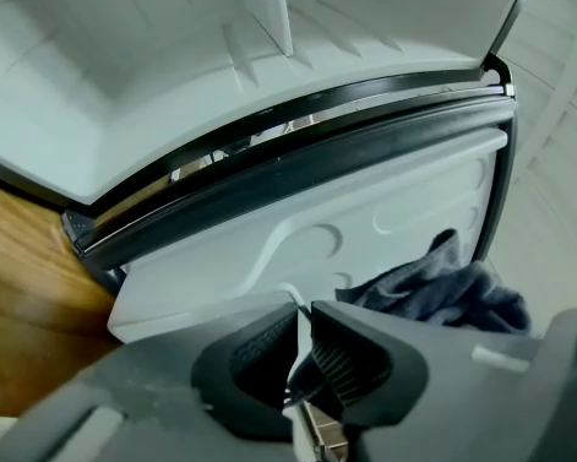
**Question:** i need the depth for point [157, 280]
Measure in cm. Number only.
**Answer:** 11.2

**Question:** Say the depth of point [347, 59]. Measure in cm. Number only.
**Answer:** 9.7

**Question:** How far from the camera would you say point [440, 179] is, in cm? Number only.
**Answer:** 13.1

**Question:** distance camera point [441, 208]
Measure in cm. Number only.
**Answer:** 15.0

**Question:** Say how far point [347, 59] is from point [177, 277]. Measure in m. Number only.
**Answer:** 0.192

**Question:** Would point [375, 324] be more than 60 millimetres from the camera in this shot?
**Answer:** yes

